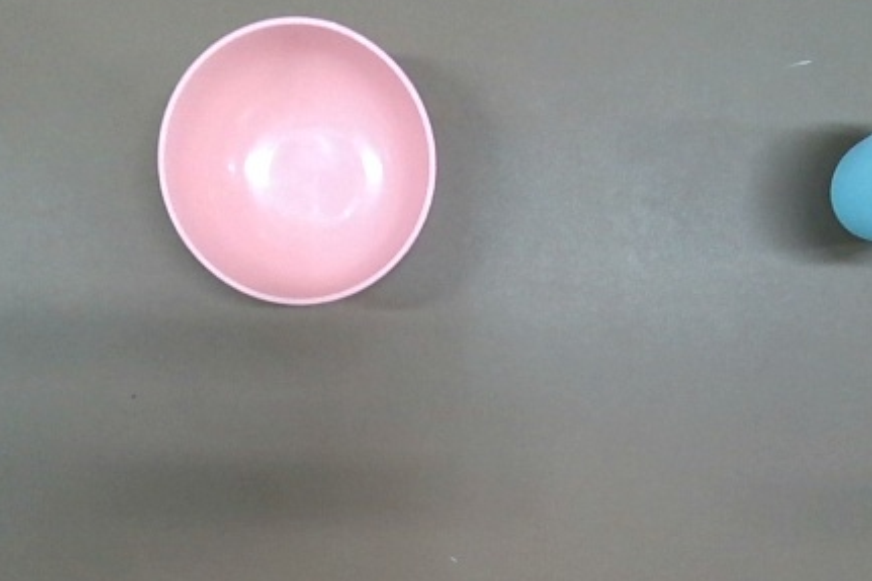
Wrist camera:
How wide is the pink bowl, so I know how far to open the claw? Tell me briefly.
Edge to edge, the pink bowl spans 13.4 centimeters.
